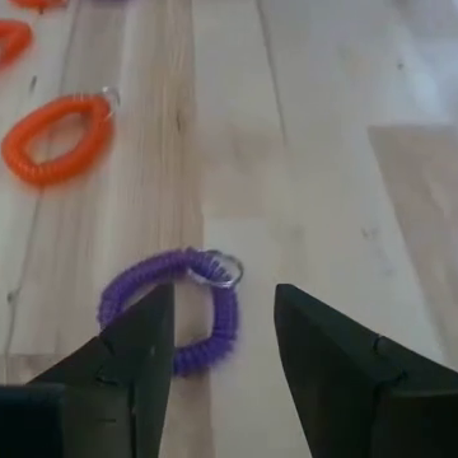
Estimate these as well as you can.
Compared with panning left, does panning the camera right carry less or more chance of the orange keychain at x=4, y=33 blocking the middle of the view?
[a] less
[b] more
a
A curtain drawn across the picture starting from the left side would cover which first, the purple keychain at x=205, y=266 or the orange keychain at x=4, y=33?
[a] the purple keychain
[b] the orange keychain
b
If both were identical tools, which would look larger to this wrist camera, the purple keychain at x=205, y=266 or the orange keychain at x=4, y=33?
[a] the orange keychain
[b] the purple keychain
b
